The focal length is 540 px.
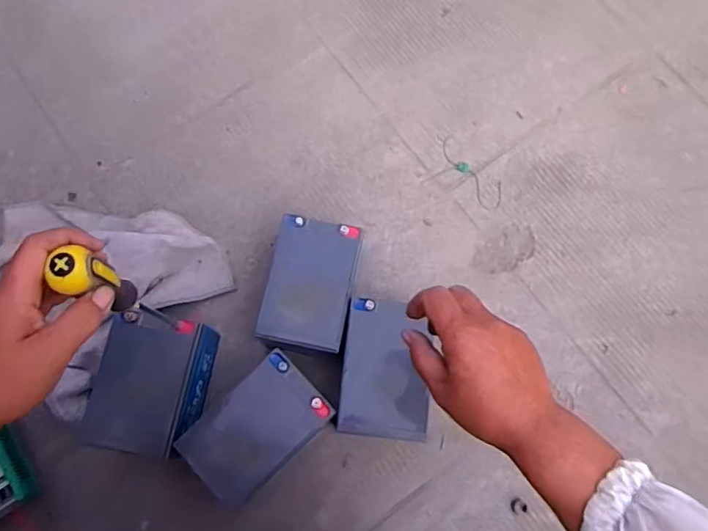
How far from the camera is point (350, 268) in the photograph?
622mm

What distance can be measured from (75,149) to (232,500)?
0.509 m

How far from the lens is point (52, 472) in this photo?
61.3cm

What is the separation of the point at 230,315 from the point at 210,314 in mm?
25

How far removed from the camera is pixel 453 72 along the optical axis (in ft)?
2.600

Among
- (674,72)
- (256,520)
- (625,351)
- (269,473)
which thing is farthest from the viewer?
(674,72)

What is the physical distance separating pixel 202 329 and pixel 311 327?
12.3cm

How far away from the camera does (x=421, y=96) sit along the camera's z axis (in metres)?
0.782

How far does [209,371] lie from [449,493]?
32.4 centimetres

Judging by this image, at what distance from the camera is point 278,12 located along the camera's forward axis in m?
0.807

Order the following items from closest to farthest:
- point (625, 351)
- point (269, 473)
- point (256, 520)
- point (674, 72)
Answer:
1. point (269, 473)
2. point (256, 520)
3. point (625, 351)
4. point (674, 72)

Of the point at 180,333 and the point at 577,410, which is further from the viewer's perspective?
the point at 577,410

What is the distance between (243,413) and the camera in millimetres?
575

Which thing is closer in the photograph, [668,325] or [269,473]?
[269,473]

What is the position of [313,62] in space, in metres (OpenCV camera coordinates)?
(-0.059, -0.296, 0.789)

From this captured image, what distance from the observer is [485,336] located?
1.258ft

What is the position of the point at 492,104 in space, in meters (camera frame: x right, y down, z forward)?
(0.201, -0.233, 0.783)

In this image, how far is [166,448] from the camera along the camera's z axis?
571mm

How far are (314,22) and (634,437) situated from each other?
714 millimetres

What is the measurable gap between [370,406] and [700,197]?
1.769 ft

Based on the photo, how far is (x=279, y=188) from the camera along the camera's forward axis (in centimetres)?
74.4

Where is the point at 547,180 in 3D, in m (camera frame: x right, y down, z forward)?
(0.270, -0.119, 0.754)

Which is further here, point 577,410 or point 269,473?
point 577,410
